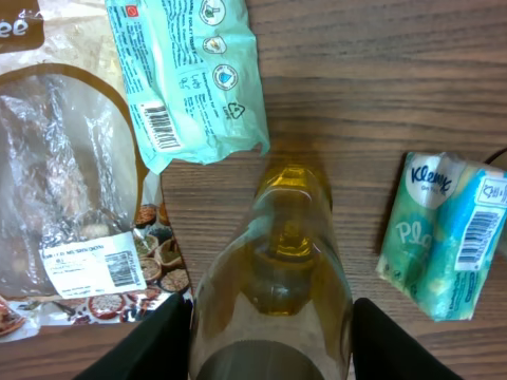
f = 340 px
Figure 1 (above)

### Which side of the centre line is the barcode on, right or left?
right

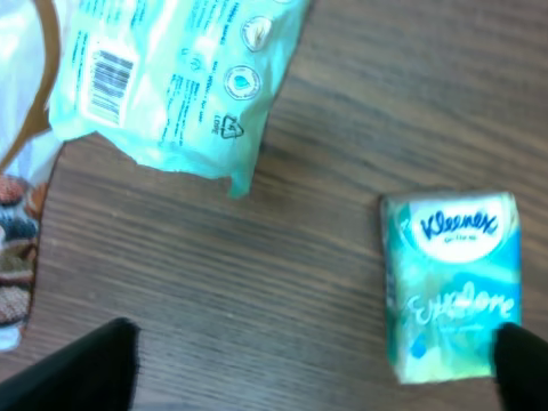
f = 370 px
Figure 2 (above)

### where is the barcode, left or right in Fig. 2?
left

